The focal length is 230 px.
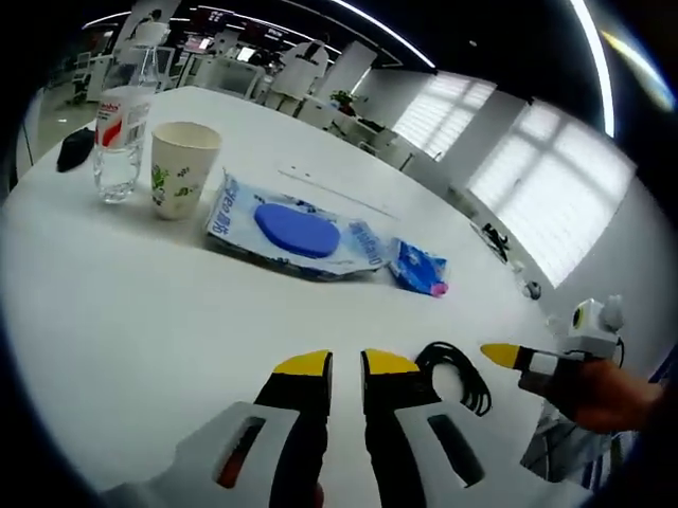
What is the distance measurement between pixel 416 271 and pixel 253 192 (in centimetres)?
26.1

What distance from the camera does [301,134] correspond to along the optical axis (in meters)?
0.627

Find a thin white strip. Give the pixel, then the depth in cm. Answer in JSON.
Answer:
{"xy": [337, 193], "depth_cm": 42.3}

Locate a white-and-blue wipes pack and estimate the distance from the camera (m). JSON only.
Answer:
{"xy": [284, 228], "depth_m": 0.237}

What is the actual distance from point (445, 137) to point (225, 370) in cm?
392.7

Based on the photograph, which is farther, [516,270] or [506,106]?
[506,106]

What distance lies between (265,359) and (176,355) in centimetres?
6.5

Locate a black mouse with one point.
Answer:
(72, 148)

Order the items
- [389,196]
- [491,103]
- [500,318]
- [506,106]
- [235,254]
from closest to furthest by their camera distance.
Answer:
[235,254], [500,318], [389,196], [506,106], [491,103]

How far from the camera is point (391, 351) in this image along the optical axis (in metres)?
0.210

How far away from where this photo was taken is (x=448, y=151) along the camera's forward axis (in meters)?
2.953

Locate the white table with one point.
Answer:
[127, 307]

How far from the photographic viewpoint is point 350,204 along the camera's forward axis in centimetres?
41.3

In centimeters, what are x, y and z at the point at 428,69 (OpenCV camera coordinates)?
(184.0, -411.1, 350.4)

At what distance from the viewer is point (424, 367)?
7.65 inches

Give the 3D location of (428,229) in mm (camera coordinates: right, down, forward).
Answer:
(229, -65, 596)

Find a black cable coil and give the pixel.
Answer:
(458, 377)

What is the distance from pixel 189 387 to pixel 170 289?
7.6 centimetres

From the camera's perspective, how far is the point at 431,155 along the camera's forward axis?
3.255 metres

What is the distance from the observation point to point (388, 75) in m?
4.822

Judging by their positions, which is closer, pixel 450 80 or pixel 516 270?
pixel 516 270

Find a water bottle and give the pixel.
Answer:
(117, 132)

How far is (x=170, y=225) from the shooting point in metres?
0.164
